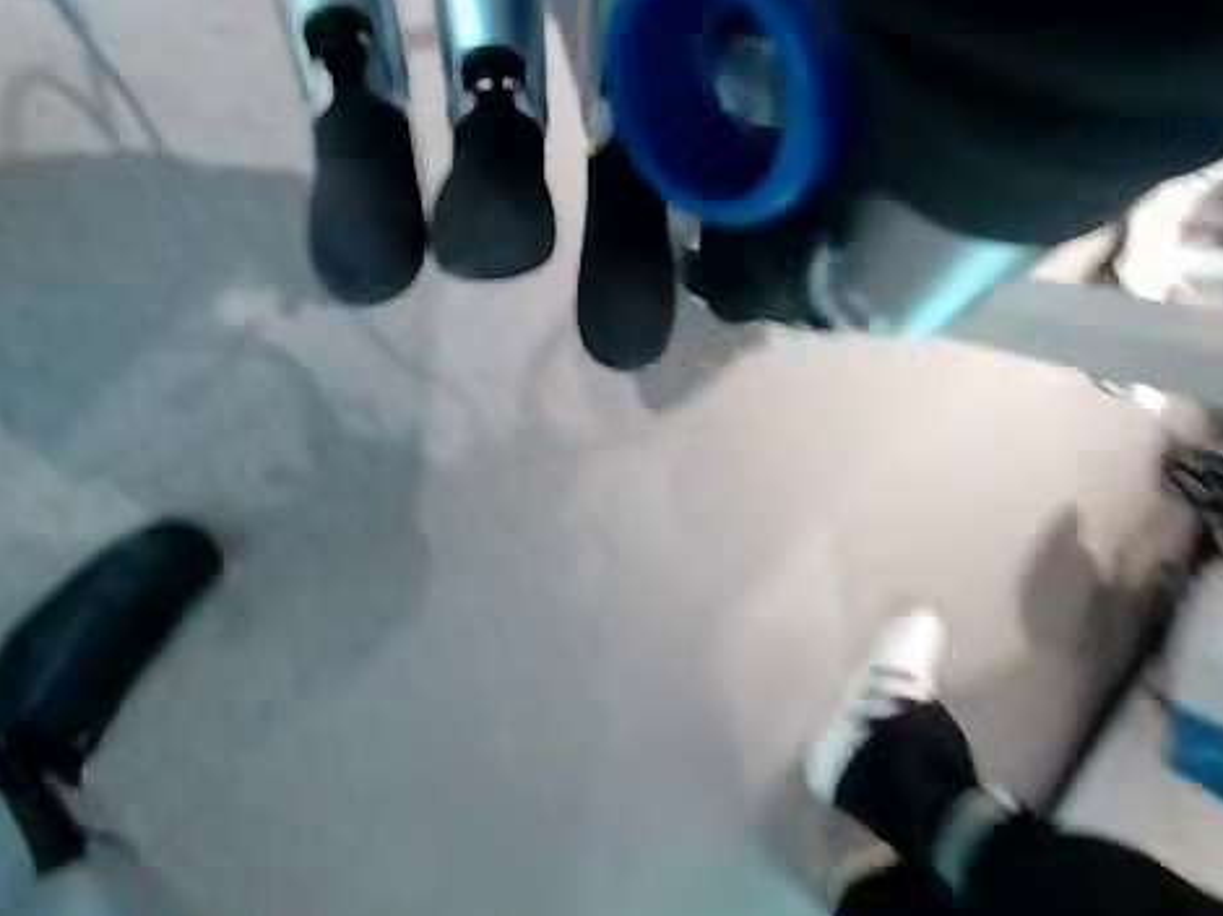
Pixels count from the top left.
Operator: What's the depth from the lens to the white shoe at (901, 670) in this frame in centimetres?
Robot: 96.3cm
